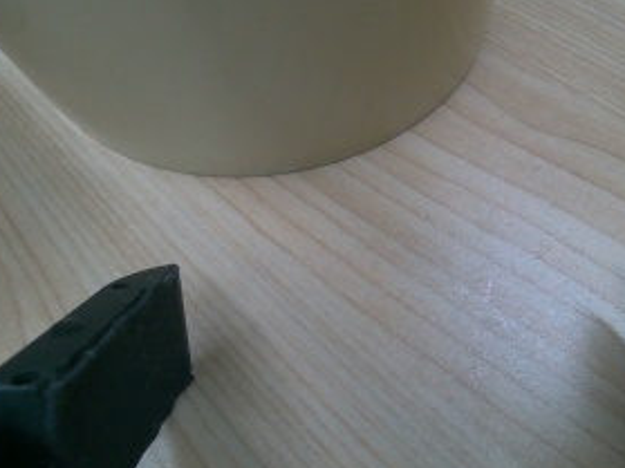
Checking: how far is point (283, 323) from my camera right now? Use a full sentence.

From where the picture was taken, point (283, 323) is about 102 millimetres away.

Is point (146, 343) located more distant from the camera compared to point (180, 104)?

No.

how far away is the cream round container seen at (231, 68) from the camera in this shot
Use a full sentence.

Looking through the camera, the cream round container seen at (231, 68) is about 89 millimetres away.

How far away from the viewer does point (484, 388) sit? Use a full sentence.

Point (484, 388) is at a depth of 91 millimetres.

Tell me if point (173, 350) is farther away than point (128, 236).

No.

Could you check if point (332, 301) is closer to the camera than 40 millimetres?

No.

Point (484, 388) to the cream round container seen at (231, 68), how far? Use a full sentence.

Going straight from point (484, 388) to the cream round container seen at (231, 68) covers 76 millimetres.

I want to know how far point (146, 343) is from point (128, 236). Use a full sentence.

The actual distance between point (146, 343) and point (128, 236) is close to 51 millimetres.

